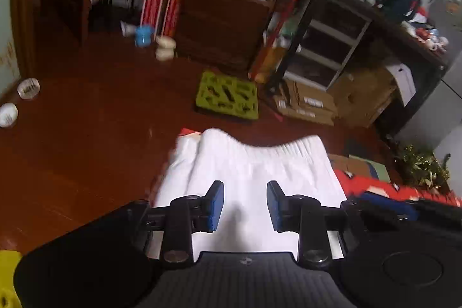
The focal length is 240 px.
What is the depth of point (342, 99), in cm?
148.6
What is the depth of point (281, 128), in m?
1.206
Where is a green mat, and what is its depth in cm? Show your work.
Position in the image: (228, 96)
Edges: (197, 87), (257, 103)
Span in the image = √((257 − 197)² + (103 − 87)²) = 62 px
Actual span ≈ 30.4 cm
Depth = focal length × actual span ÷ span in the image = 240 × 30.4 ÷ 62 = 117.7 cm
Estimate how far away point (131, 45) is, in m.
1.290
